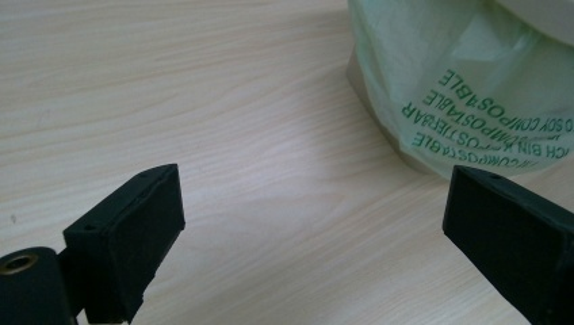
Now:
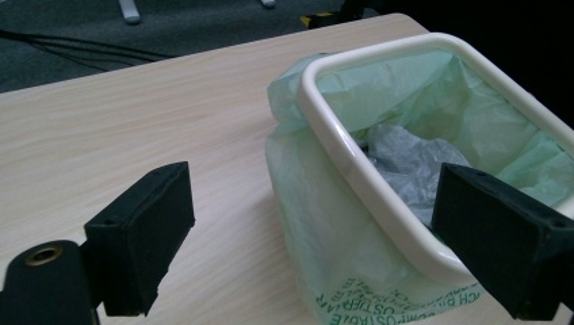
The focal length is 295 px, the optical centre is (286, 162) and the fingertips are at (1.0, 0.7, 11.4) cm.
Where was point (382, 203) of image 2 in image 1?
out of view
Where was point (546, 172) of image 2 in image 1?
out of view
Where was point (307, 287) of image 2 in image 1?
[393, 102]
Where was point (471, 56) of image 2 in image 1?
out of view
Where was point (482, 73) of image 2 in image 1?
out of view
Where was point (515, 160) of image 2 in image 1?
out of view
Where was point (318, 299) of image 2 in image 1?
[405, 109]
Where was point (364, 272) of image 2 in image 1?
[468, 56]
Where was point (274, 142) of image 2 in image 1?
out of view
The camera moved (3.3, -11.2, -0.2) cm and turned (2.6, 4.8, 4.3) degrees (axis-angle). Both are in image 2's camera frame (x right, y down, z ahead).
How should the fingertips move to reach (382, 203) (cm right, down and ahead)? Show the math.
In image 1: out of view, so can't triangulate
Depth by eye ≈ 14.8 cm
Right of the camera = (x − centre x) × depth / focal length = (382 − 286) × 14.8 / 295 = 4.8 cm
Down from the camera = (y − centre y) × depth / focal length = (203 − 162) × 14.8 / 295 = 2.1 cm
From the fingertips = (right, down, depth) − fingertips = (4.8, 2.1, 14.8) − (1.0, 0.7, 11.4) = (3.8, 1.4, 3.4) cm
Between the fingers? no
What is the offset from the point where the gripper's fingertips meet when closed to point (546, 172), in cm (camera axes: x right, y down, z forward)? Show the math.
In image 1: out of view, so can't triangulate
Depth by eye ≈ 19.4 cm
Right of the camera ≈ 17.3 cm
Down from the camera ≈ 0.7 cm
From the fingertips = (right, down, depth) − fingertips = (17.3, 0.7, 19.4) − (1.0, 0.7, 11.4) = (16.3, 0.0, 8.0) cm
Between the fingers? no
